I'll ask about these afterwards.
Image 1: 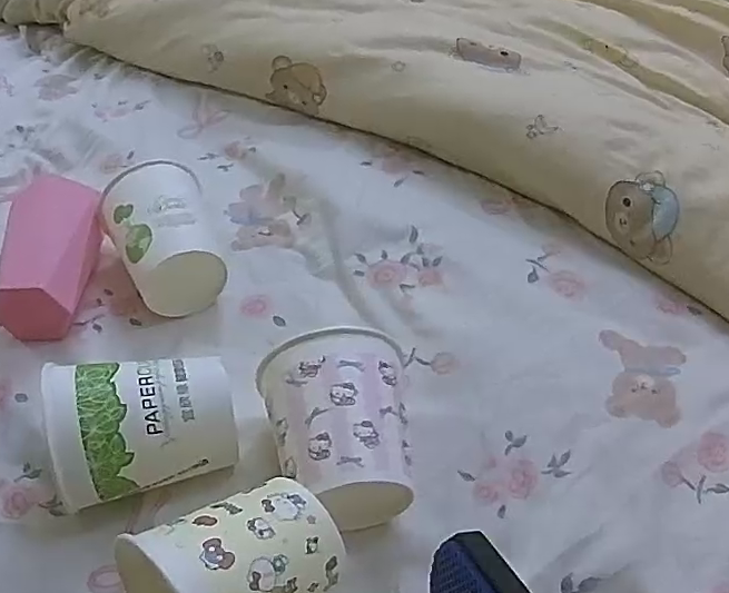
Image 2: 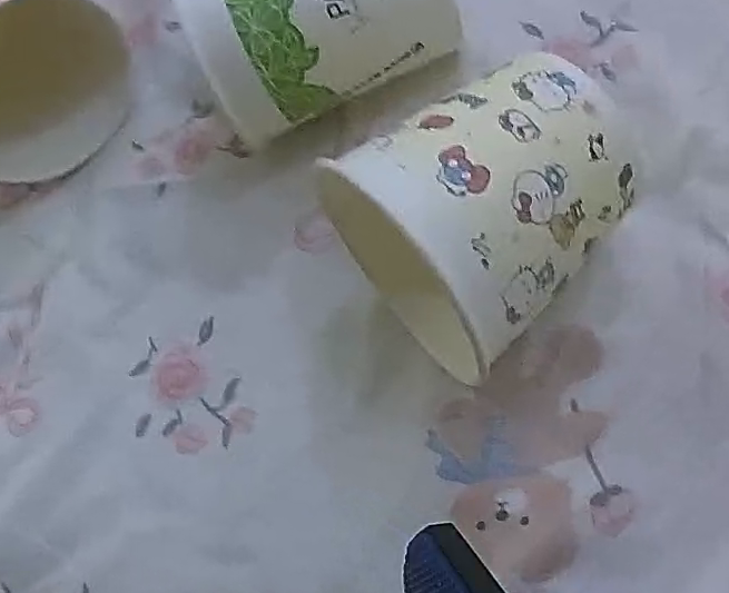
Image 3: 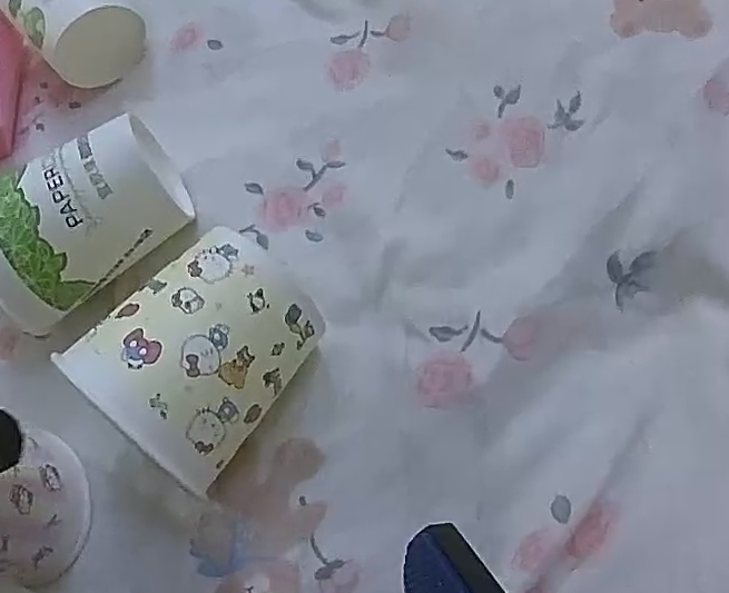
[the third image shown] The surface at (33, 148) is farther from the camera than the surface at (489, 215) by 3.8 inches.
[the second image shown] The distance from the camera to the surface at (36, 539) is 8.9 inches.
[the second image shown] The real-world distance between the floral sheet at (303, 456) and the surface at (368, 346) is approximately 1.6 inches.
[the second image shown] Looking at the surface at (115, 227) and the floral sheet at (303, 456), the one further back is the surface at (115, 227).
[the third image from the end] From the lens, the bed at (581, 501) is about 11.9 inches away.
